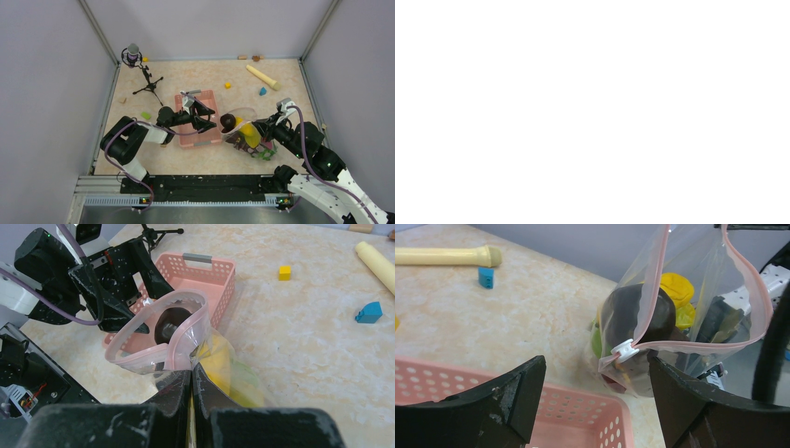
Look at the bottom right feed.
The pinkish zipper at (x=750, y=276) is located 139 millimetres from the end effector's fingertips.
